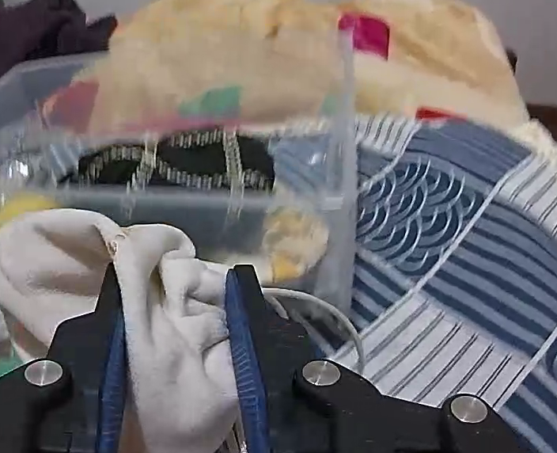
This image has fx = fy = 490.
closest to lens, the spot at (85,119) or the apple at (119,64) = Apple not found.
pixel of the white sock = (158,311)
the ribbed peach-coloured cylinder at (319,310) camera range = No ribbed peach-coloured cylinder in view.
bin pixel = (316,208)
